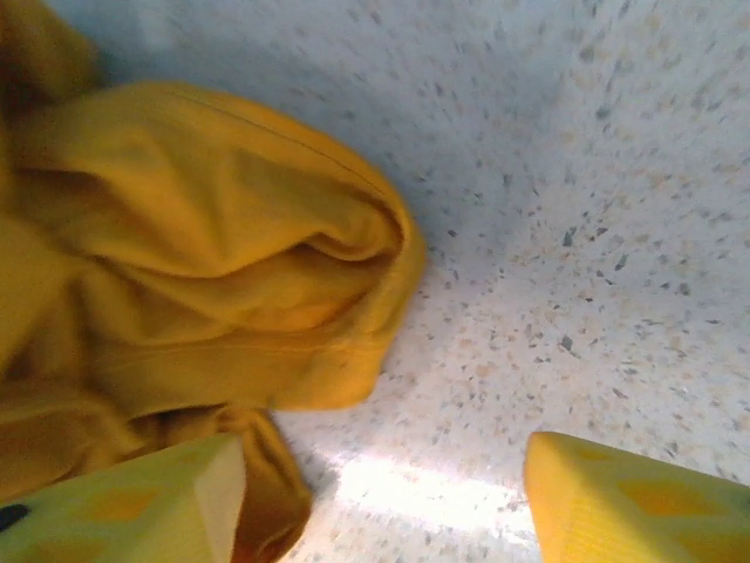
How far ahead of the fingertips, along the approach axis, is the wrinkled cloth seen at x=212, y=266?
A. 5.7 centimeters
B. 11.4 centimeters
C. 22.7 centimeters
A. 5.7 centimeters
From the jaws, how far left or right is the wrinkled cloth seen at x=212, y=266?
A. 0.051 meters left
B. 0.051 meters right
A. 0.051 meters left
